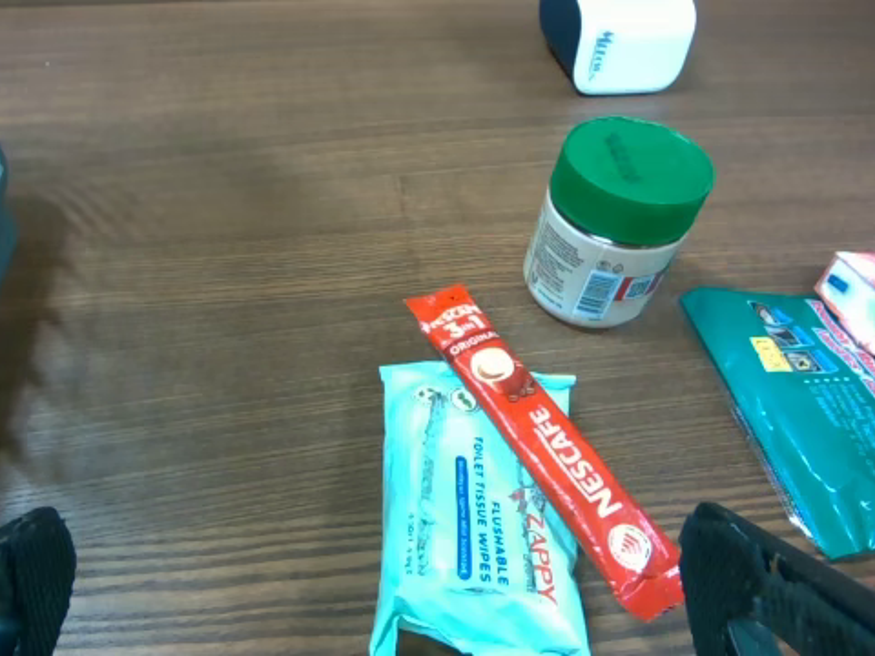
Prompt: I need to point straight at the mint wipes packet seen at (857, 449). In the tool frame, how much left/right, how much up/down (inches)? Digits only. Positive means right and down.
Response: (7.9, 3.2)

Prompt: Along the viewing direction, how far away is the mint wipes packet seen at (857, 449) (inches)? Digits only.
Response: 9.7

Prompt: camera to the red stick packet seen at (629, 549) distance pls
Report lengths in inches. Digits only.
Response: 7.8

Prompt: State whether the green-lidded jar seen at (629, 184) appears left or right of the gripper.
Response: right

